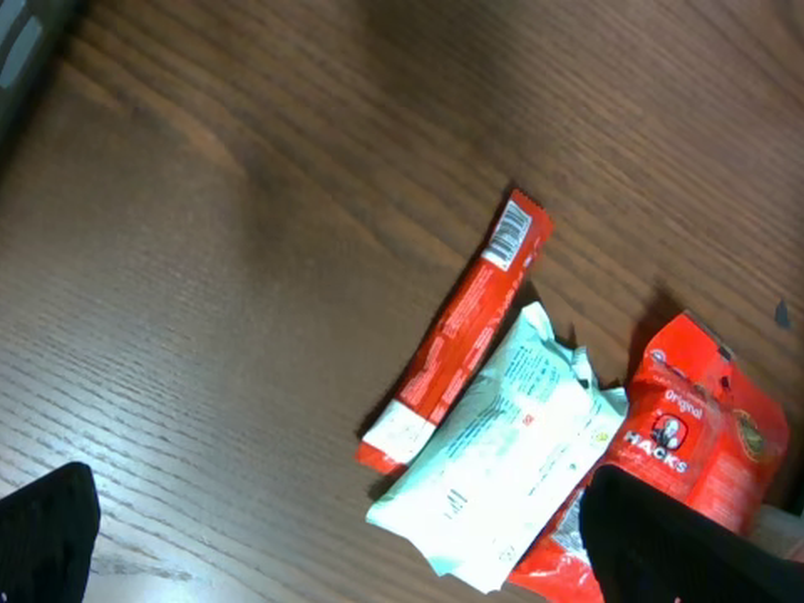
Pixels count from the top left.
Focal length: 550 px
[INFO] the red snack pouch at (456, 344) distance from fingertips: 0.184 meters
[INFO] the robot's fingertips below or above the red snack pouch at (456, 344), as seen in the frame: below
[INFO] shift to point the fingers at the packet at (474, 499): 0.067 meters right / 0.127 meters down
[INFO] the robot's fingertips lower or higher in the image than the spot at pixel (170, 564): higher
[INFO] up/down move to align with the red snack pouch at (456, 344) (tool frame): 0.064 meters down
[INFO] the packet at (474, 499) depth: 0.260 meters
